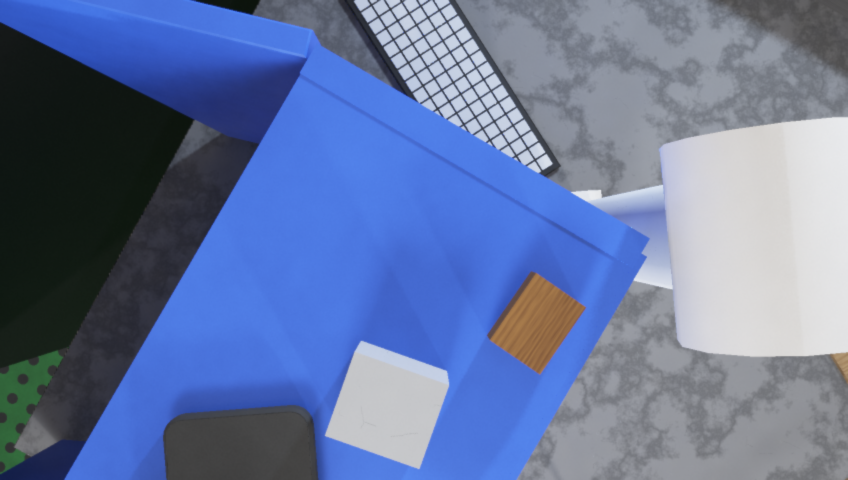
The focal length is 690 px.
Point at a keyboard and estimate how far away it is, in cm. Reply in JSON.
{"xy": [452, 73], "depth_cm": 96.4}
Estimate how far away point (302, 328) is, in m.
0.338
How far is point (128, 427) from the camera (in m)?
0.338
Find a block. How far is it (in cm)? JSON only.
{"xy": [388, 404], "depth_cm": 30.7}
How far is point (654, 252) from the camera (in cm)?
40.3
